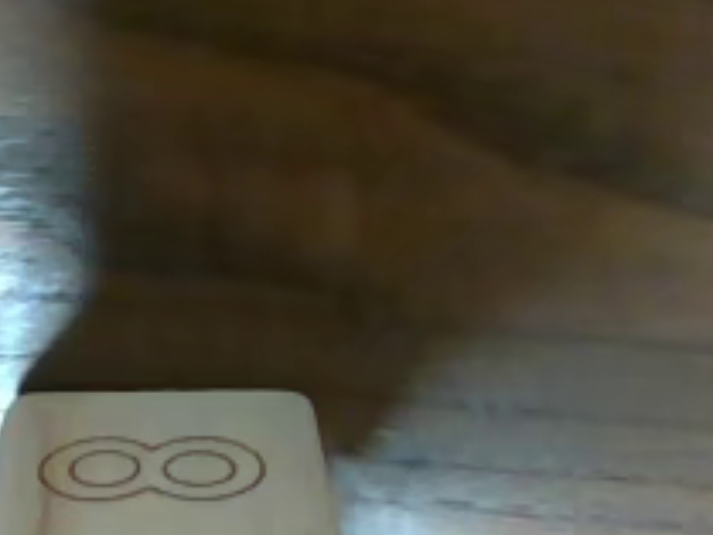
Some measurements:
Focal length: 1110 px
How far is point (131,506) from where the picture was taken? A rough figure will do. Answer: 9 cm
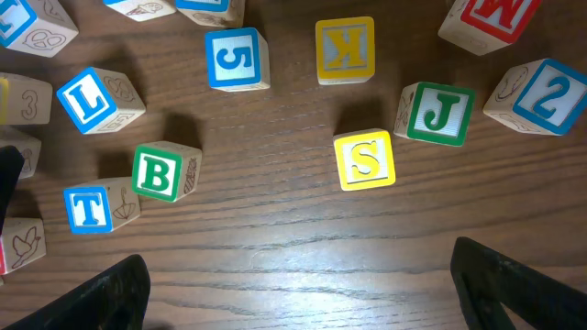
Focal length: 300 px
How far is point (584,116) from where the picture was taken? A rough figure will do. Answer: 17 cm
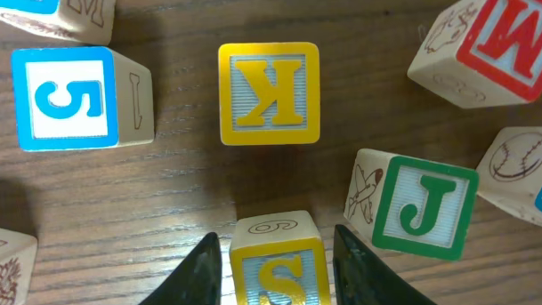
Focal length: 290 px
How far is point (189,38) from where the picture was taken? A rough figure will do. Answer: 11 cm
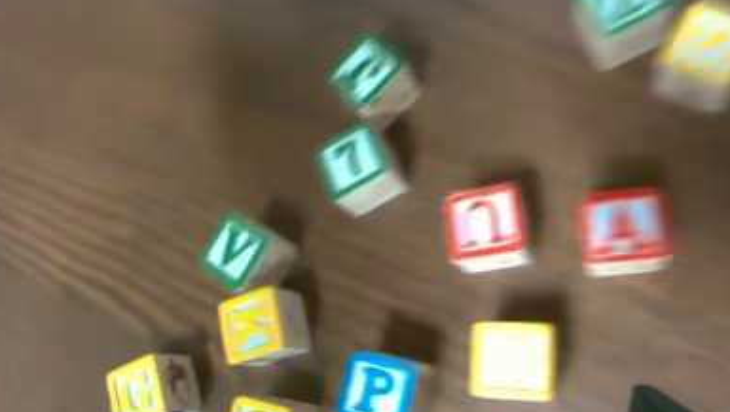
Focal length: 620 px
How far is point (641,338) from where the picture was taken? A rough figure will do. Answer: 25 cm
